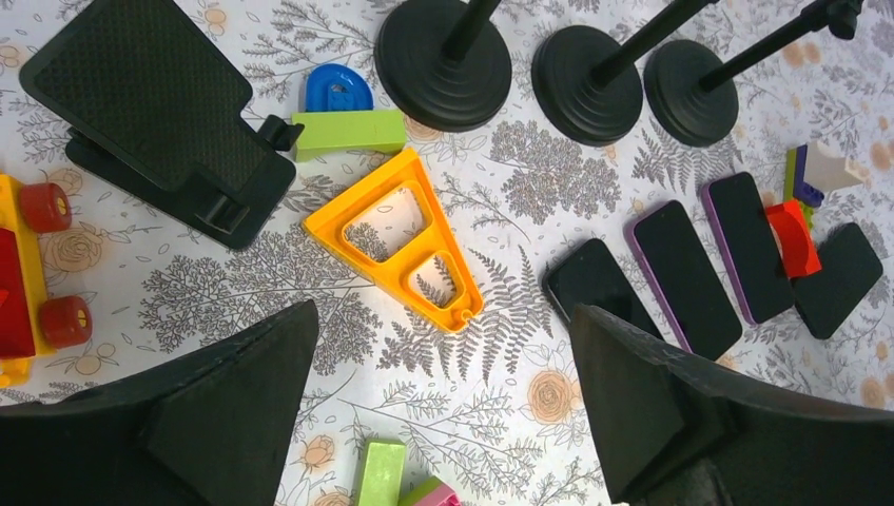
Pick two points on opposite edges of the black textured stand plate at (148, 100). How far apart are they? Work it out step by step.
Physical span: about 14.1 cm
Opposite edges: (65, 25), (266, 221)
Apparent span = sqrt((266 - 65)^2 + (221 - 25)^2) = 281 px
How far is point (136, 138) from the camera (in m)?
0.192
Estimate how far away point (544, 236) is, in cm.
37.3
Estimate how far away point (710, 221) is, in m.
0.442
